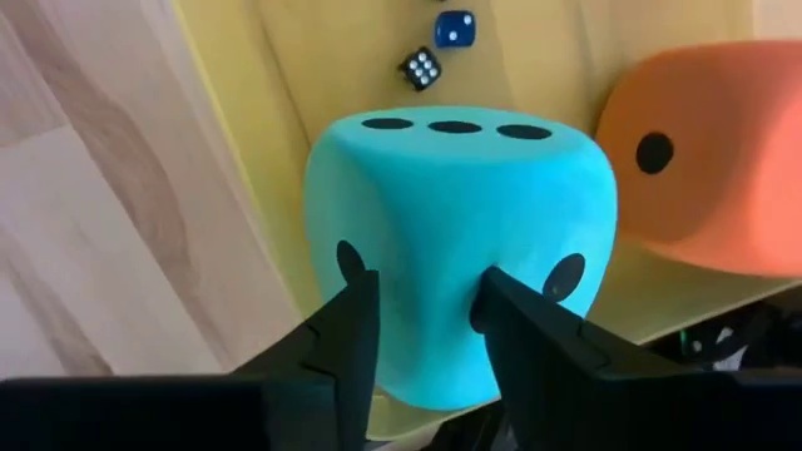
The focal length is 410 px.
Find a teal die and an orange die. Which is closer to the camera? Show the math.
Teal die: at (458, 189), depth ≈ 9.8 cm
Orange die: at (699, 132), depth ≈ 14.1 cm
Depths: 9.8 < 14.1
Closer to the camera: teal die
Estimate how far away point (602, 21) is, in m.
0.184
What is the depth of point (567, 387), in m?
0.067
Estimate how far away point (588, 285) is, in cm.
12.5
